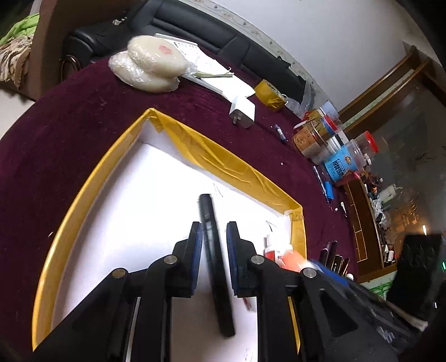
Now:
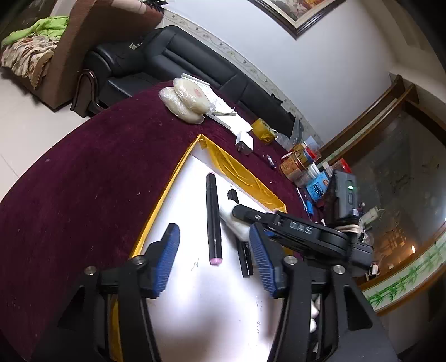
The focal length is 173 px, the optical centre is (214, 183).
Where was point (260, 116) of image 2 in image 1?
[265, 78]
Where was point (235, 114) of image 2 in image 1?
[232, 76]
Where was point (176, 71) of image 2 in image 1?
hidden
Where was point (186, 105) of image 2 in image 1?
[144, 69]
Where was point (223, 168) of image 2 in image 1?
[200, 158]
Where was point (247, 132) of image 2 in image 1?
[247, 97]
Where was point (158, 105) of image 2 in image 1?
[104, 78]
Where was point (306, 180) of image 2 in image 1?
[325, 155]
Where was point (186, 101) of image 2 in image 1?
[142, 63]
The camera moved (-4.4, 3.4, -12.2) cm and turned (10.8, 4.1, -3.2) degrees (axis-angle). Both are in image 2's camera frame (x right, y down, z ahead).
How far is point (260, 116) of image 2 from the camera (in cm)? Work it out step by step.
Same point in image 1: (265, 78)
Lens distortion: too large to triangulate
Estimated depth ≈ 150.6 cm
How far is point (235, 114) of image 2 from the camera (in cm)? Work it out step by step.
Same point in image 1: (232, 76)
Lens distortion: too large to triangulate
Estimated depth ≈ 61.5 cm
